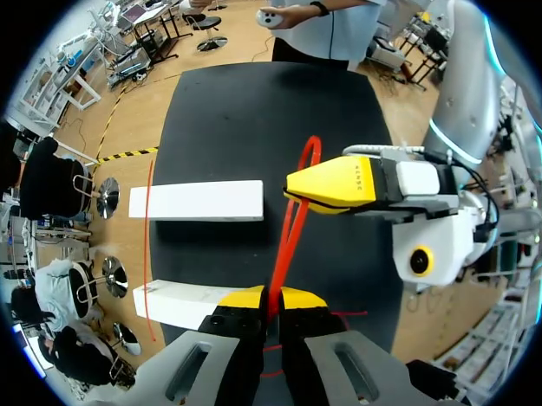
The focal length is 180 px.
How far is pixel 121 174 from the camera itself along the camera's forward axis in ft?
4.037

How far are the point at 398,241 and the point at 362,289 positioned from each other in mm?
324

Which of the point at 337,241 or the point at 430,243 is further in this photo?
the point at 337,241

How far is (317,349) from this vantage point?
0.144ft

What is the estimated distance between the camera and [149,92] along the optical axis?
1374 mm

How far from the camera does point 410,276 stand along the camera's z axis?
0.399ft

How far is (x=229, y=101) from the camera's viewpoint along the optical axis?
1.521 feet

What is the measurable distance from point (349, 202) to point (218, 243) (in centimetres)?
35.9

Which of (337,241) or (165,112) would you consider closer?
(337,241)

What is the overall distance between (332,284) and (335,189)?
0.377 meters

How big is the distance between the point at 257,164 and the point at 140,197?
27.5cm

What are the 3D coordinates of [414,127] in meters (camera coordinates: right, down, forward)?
(1.560, -0.844, 1.422)

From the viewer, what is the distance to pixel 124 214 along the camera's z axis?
3.876ft

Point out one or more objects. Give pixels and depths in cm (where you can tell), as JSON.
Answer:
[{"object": "red strap", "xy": [292, 221]}, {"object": "white boxes", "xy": [197, 200], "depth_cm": 30.3}]

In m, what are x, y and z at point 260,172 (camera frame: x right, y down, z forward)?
(-0.025, -0.072, 0.430)

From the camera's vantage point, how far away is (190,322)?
0.263m

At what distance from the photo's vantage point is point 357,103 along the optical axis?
0.480 meters
